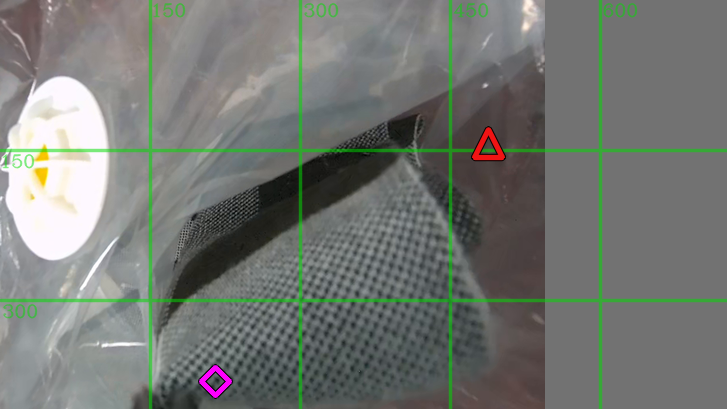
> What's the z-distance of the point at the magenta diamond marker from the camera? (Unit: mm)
86
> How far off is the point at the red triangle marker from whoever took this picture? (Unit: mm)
278
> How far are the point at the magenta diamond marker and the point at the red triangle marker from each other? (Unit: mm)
244
